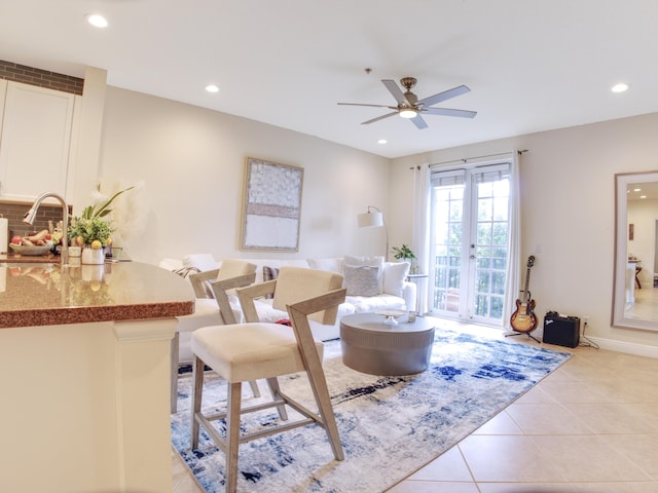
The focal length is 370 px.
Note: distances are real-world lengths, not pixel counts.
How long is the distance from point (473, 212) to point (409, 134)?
1.56 metres

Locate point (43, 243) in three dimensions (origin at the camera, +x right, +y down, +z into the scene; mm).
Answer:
(-2423, -22, 3156)

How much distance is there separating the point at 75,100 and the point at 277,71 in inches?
75.0

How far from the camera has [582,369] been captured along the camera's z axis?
359 cm

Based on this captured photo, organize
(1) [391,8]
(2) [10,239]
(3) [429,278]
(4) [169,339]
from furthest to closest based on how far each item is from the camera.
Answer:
(3) [429,278], (2) [10,239], (1) [391,8], (4) [169,339]

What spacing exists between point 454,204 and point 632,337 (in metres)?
2.76

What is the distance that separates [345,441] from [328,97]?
10.8ft

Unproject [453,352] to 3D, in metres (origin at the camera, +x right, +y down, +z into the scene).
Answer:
(1.33, 1.13, 3.95)

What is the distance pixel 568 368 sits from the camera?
361 cm

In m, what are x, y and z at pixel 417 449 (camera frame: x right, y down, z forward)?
(0.49, 1.11, 2.04)

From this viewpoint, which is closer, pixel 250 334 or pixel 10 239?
pixel 250 334

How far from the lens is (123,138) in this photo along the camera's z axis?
3836 mm

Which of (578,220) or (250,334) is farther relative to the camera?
(578,220)

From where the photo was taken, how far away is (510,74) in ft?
10.9

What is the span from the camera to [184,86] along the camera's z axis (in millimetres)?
3791

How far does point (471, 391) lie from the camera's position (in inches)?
114

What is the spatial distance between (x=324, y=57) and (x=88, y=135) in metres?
2.28

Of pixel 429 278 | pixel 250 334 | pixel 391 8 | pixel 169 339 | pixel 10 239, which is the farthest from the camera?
pixel 429 278

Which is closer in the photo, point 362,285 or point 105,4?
point 105,4

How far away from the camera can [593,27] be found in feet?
8.47

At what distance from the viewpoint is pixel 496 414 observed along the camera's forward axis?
252 cm

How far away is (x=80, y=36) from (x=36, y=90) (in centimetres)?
80

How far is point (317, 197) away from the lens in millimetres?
5531
